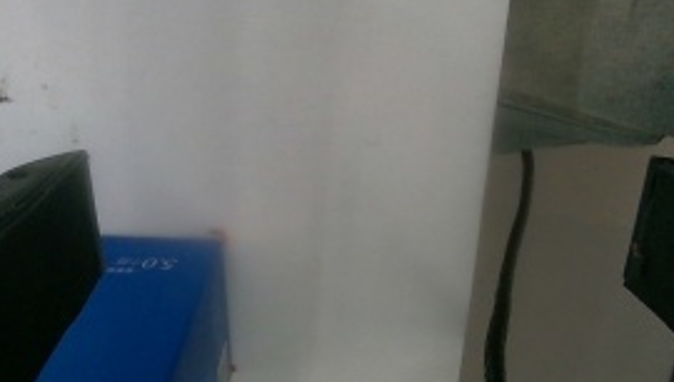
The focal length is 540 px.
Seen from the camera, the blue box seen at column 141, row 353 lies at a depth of 22 cm.
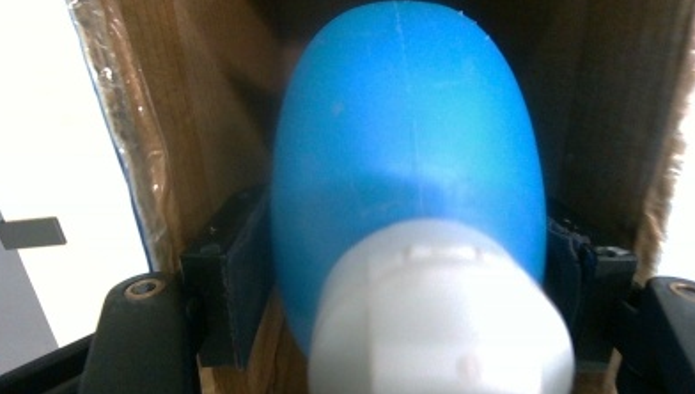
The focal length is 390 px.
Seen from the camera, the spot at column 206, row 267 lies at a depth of 7 cm.
